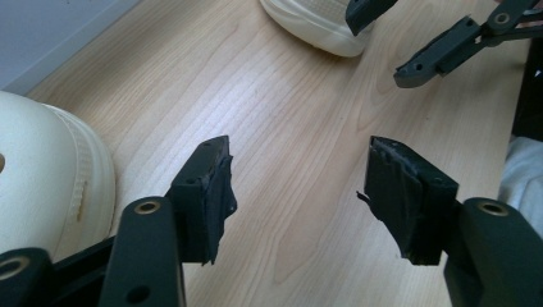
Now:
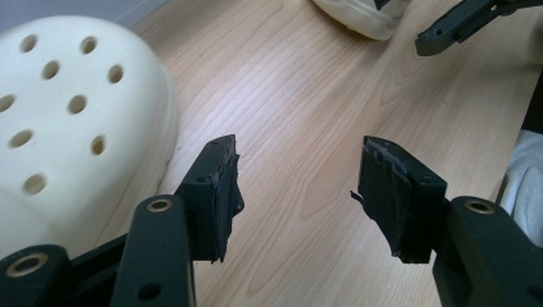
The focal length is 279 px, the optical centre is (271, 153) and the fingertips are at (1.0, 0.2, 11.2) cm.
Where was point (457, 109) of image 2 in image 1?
[442, 125]
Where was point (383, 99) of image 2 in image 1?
[360, 123]
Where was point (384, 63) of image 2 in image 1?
[358, 82]
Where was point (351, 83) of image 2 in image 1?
[322, 109]
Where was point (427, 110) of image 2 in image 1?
[409, 129]
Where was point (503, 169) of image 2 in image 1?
[499, 185]
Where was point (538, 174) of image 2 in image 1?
[539, 188]
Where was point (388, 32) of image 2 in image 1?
[359, 48]
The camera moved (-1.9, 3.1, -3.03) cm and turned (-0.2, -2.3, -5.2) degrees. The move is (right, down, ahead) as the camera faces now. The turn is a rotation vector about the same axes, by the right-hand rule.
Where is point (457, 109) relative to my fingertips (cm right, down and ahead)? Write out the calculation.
Match in image 1: (442, 125)
Lens distortion: small
Without the rotation = (442, 125) rotated by (0.2, 2.3, 5.2) degrees = (460, 140)
Shift in y = 140 - 109 = 31 px
Pixels from centre = 140 - 153 = -13 px
Depth = (focal length * move down - pixels from centre * move ahead) / shift = (279 * 3.1 - (-13) * (-3.03)) / 31 = (864.9 - 39.39) / 31 = 825.51 / 31 = 26.6 cm
Right of the camera ~ 17.9 cm
Down from the camera ~ -4.3 cm
Offset = (right, down, depth) - fingertips = (17.9, -4.3, 26.6) - (1.0, 0.2, 11.2) = (16.9, -4.5, 15.4) cm
Is that point where the fingertips would close? no
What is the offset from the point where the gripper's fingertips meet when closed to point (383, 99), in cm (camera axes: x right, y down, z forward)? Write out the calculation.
Match in image 1: (360, 123)
Lens distortion: small
Without the rotation = (360, 123) rotated by (0.2, 2.3, 5.2) degrees = (375, 130)
Shift in y = 130 - 99 = 31 px
Pixels from centre = 130 - 153 = -23 px
Depth = (focal length * move down - pixels from centre * move ahead) / shift = (279 * 3.1 - (-23) * (-3.03)) / 31 = (864.9 - 69.69) / 31 = 795.21 / 31 = 25.7 cm
Right of the camera = (x - centre x) * depth / focal length = (383 - 271) * 25.7 / 279 = 10.3 cm
Down from the camera = (y - centre y) * depth / focal length = (99 - 153) * 25.7 / 279 = -5.0 cm
Offset = (right, down, depth) - fingertips = (10.3, -5.0, 25.7) - (1.0, 0.2, 11.2) = (9.3, -5.2, 14.5) cm
Is that point where the fingertips would close? no
